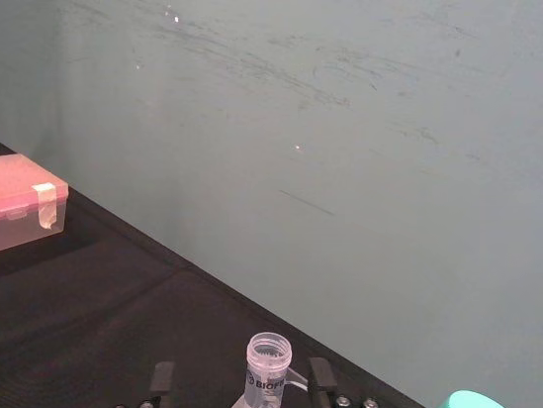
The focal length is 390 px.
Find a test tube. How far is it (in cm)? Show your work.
Pixel: (269, 352)
Endpoints: (244, 392), (281, 395)
Size in pixels = √((281 − 244)² + (395 − 392)²) = 37 px
Actual size ≈ 1.5 cm
Depth = focal length × actual size ÷ size in pixels = 390 × 1.5 ÷ 37 = 15.8 cm
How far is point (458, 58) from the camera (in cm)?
51.3
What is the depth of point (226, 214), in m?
0.796
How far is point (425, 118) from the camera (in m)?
0.555
